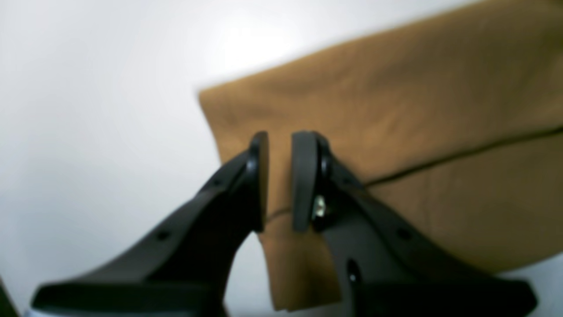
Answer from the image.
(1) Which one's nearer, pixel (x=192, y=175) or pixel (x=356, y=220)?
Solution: pixel (x=356, y=220)
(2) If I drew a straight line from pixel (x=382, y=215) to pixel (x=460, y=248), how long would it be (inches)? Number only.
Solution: 4.0
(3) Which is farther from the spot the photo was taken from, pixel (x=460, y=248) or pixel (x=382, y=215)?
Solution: pixel (x=460, y=248)
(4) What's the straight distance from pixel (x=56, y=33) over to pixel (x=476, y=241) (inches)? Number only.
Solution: 12.6
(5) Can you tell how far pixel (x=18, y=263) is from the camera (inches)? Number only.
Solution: 8.4
